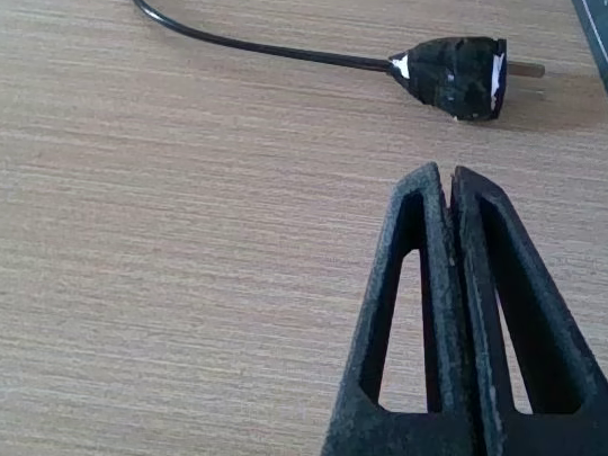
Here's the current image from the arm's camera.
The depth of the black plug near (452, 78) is 26 centimeters.
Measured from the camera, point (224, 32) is 31 centimeters away.
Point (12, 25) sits 31 centimeters from the camera.
